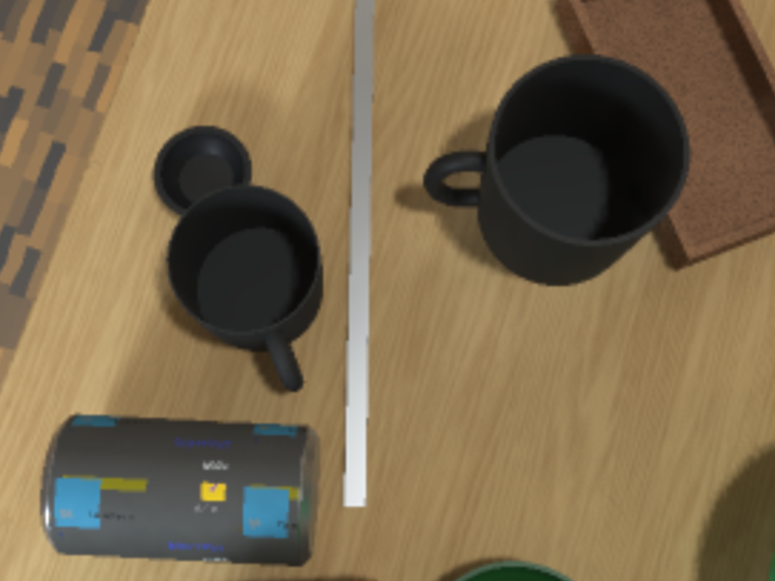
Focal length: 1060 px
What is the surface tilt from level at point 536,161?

0°

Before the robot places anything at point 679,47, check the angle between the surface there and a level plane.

0°

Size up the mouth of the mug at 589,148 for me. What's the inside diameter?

85 millimeters

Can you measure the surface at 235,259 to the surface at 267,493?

142 millimeters

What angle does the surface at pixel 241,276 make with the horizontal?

0°

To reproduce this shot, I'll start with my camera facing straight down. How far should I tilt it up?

12°

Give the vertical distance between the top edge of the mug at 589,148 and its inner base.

90 millimeters

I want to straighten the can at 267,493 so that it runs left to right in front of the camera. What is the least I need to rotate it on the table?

3°

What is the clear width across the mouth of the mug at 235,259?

70 millimeters

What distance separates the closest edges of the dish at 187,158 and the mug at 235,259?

6 millimeters

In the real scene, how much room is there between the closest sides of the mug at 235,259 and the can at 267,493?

16 millimeters

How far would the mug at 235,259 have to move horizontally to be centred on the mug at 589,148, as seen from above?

164 millimeters

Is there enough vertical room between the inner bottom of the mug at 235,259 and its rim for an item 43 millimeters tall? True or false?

True

